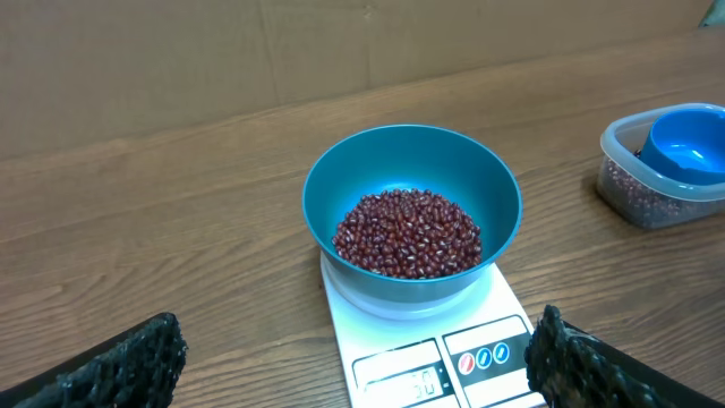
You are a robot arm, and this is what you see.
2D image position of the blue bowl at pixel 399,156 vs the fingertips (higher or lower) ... Higher
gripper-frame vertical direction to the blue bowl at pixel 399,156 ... Down
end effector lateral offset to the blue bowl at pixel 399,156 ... Right 0.035 m
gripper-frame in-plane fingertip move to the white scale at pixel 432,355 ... Right 0.053 m, down 0.155 m
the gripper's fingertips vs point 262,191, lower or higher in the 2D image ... Lower
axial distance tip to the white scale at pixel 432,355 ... 0.131 m
